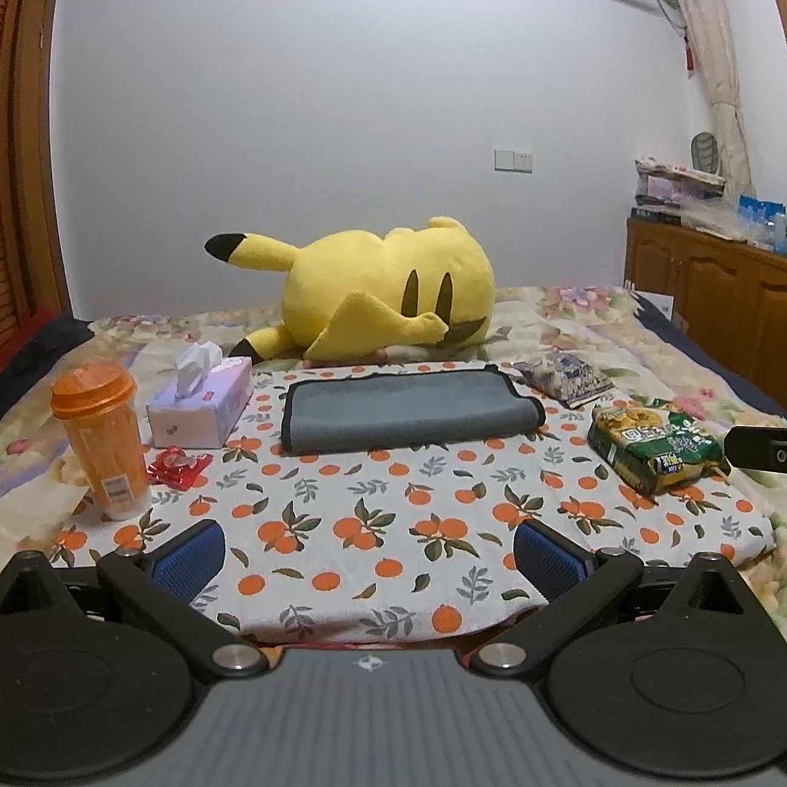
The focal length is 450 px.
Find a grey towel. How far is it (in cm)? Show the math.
Location: (405, 409)
Endpoints: (282, 419), (538, 399)
Span in pixels = √((538 − 282)² + (419 − 399)²) = 257 px
Physical span ≈ 30.0 cm
Depth = focal length × physical span / span in pixels = 450 × 30.0 / 257 = 52.5 cm
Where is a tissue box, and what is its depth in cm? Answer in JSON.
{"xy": [202, 406], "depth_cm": 47.2}
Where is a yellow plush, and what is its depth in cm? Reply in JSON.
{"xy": [387, 291], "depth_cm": 74.5}
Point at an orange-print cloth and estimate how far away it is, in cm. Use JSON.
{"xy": [368, 521], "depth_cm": 38.3}
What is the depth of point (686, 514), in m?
0.35
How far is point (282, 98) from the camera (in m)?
1.42
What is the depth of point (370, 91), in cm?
143.5
